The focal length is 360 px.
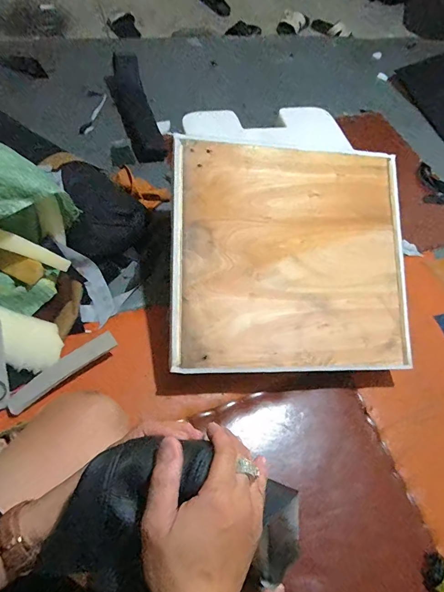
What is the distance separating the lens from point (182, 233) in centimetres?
76.6

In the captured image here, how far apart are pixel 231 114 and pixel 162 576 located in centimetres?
119.3

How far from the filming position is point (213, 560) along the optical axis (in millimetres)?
269

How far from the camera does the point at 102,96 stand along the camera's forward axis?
1319mm

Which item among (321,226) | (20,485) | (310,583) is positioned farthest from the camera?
(321,226)

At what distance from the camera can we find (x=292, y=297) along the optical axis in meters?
0.80

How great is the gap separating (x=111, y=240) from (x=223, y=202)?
0.34 meters

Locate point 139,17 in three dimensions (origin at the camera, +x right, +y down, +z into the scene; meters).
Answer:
(-0.410, -1.380, 1.783)

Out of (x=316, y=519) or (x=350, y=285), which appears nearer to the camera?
(x=316, y=519)

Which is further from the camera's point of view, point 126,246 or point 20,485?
point 126,246

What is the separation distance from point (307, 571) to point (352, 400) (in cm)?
34.9

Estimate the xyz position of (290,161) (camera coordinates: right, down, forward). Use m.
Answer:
(0.162, -0.321, 0.857)

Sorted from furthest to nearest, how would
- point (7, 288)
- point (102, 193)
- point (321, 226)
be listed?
1. point (102, 193)
2. point (321, 226)
3. point (7, 288)

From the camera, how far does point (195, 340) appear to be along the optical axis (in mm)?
740

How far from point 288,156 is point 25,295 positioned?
67.5 cm

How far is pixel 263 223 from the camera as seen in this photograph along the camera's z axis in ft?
2.68

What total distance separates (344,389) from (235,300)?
345 millimetres

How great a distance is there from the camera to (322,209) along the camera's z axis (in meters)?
0.84

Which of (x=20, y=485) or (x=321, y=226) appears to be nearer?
(x=20, y=485)

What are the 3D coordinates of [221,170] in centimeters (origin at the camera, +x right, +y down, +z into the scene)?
(-0.2, -28.4, 81.6)

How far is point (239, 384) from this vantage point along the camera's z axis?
0.83 metres

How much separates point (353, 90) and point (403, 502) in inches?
64.91

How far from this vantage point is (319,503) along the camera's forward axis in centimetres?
70.5
